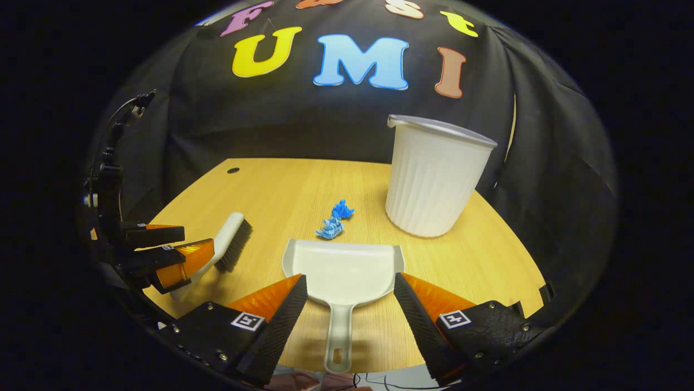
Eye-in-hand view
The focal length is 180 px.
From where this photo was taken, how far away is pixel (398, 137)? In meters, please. It's about 0.306 meters away.
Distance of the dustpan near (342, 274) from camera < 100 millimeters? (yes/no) No.
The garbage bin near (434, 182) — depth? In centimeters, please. Roughly 27.5 centimeters from the viewpoint.
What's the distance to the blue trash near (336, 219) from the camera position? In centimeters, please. 35.9 centimeters or so.
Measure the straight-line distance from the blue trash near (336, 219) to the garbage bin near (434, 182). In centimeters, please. It's about 20.6 centimeters.
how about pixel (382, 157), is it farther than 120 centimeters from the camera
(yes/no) No.
